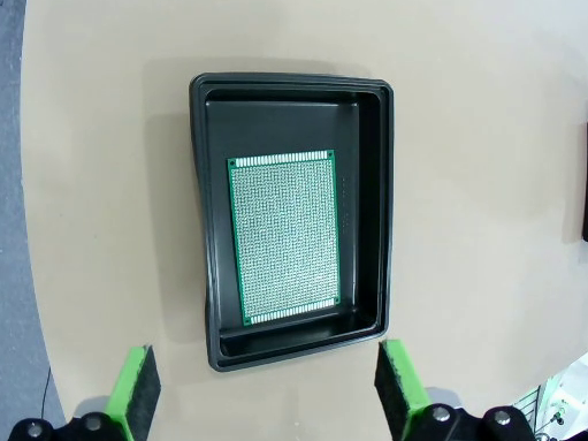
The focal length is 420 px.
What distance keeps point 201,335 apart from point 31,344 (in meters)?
1.026

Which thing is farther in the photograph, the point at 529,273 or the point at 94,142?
the point at 529,273

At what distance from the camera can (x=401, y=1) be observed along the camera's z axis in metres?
0.307

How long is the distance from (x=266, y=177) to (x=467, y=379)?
1.074 ft

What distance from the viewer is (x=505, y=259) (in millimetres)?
408

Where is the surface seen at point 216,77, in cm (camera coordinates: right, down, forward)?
(-4.3, -8.2, 22.5)

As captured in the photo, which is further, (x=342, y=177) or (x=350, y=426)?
(x=350, y=426)

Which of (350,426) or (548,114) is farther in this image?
(548,114)

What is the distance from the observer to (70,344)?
0.245 meters

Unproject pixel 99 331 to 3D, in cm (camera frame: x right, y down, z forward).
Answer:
(-13.0, 7.5, 25.2)

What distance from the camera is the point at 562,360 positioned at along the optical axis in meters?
0.522

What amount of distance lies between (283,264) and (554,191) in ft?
1.167

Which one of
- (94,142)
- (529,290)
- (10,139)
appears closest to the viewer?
(94,142)

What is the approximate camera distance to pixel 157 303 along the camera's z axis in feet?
0.873

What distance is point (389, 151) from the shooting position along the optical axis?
28.5cm

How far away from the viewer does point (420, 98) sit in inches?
12.92

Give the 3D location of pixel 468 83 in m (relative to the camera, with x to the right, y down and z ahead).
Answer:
(0.164, -0.126, 0.349)

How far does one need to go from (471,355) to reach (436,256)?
5.50 inches

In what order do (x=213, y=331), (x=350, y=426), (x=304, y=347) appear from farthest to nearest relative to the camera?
(x=350, y=426), (x=304, y=347), (x=213, y=331)

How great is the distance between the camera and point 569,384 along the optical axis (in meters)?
0.759

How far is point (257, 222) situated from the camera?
0.284 m

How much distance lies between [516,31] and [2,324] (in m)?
1.310

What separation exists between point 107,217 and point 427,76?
0.274 m
